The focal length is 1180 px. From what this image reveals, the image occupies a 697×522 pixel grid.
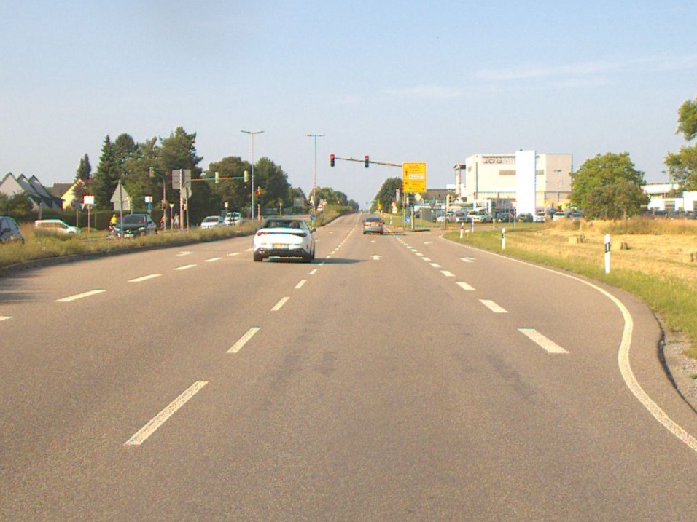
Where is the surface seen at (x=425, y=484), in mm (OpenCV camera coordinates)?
(448, 1231, 6838)

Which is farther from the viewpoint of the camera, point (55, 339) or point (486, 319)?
point (486, 319)

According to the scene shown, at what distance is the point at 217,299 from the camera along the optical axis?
2095cm

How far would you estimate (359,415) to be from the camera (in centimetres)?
908

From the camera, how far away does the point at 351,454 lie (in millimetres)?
7642

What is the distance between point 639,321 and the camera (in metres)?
18.0

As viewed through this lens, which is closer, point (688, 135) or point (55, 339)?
point (55, 339)

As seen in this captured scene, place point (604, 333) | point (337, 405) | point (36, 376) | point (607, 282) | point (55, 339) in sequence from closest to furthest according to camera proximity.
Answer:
1. point (337, 405)
2. point (36, 376)
3. point (55, 339)
4. point (604, 333)
5. point (607, 282)

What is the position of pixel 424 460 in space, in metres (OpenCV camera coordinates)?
(0.48, 1.20, 7.46)

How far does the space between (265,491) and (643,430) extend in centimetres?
329

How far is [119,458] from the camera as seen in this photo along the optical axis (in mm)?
7466

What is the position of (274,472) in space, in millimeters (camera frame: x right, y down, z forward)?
(-439, 1201, 7068)

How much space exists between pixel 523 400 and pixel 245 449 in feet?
10.2

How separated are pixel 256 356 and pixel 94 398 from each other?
3.10 m

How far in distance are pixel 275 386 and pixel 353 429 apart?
83.6 inches

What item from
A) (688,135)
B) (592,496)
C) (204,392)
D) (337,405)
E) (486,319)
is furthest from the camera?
(688,135)

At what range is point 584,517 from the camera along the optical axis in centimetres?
606

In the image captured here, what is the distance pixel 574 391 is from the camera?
33.8 feet

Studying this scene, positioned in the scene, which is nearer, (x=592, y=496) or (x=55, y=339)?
(x=592, y=496)

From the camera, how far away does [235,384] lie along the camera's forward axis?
10.6 meters

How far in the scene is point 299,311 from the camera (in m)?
18.6

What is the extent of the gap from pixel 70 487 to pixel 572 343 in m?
8.88

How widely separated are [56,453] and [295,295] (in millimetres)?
15104
